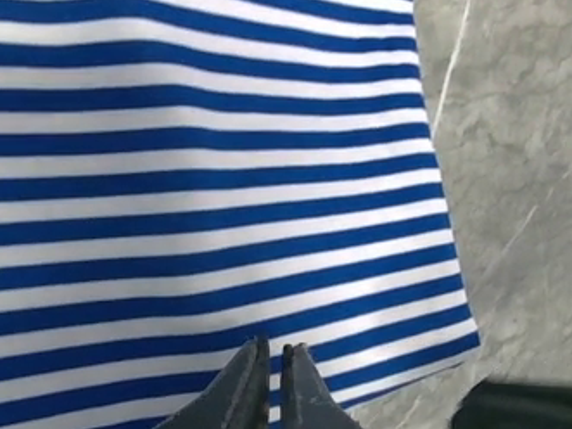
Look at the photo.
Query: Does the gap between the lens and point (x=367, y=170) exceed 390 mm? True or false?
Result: false
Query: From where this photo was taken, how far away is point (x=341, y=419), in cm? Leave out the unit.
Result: 9.6
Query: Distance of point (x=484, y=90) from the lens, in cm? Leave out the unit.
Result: 27.7
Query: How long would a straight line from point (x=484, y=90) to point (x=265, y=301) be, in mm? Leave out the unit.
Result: 145
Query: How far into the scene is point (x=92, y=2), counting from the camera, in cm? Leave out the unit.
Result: 16.0
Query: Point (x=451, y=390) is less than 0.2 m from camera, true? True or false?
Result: false
